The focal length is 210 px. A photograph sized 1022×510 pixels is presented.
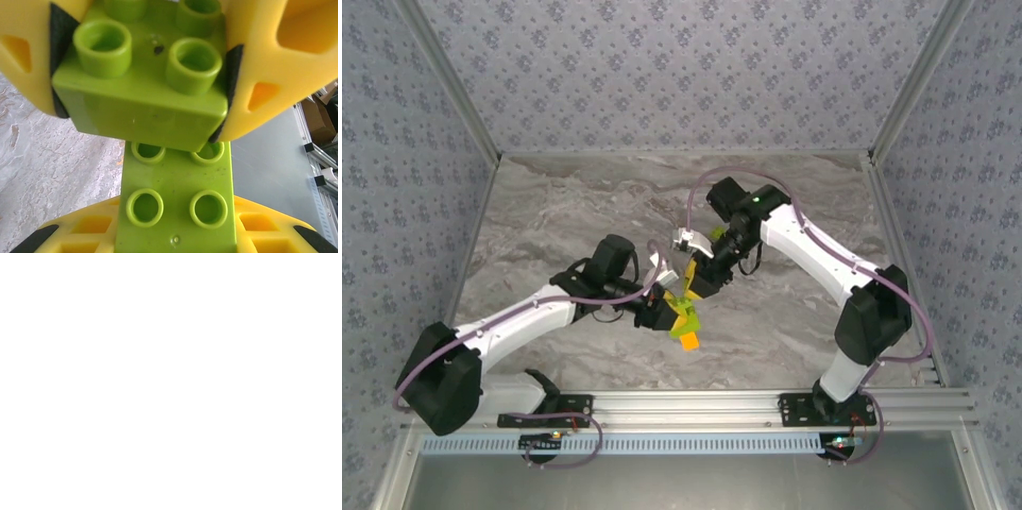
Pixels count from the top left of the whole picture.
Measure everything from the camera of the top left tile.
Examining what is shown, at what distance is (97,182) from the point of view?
0.774 feet

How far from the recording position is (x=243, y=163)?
0.432 metres

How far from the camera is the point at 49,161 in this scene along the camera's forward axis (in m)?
0.216

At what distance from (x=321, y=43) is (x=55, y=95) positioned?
48 mm

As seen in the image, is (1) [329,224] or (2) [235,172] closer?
(2) [235,172]

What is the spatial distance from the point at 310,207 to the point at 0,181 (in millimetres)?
640

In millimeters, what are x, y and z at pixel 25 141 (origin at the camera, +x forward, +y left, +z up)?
(210, 150, -15)

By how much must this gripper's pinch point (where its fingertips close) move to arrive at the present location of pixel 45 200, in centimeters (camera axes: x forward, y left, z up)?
(10.5, 12.4, -3.7)

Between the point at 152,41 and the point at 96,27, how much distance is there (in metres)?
0.011

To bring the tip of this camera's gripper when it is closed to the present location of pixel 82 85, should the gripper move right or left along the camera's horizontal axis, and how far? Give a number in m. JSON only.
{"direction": "left", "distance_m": 0.016}

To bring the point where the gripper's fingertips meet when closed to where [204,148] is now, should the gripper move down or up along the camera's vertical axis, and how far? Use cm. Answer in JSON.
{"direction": "up", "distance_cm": 2.9}

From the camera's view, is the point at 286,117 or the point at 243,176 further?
the point at 286,117

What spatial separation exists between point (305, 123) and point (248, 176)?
576 mm

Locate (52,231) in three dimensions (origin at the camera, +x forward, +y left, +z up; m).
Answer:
(0.059, 0.034, -0.030)

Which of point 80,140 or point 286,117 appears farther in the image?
point 286,117

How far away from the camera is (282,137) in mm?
619

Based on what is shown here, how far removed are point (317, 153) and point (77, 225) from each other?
81.4 cm

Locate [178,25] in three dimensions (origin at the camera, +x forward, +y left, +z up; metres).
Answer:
(0.043, -0.002, 0.021)

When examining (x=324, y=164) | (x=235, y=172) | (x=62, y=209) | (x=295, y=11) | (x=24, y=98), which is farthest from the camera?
(x=324, y=164)

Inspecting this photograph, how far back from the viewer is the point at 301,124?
78.6cm

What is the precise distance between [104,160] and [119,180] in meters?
0.031

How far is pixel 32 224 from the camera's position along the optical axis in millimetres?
185

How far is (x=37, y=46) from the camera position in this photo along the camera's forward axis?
0.034 metres

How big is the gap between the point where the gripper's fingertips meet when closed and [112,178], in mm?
174

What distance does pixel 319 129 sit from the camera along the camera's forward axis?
116.24 inches

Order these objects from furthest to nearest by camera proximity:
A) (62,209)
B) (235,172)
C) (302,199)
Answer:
(302,199) > (235,172) > (62,209)

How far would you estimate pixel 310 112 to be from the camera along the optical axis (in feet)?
10.161
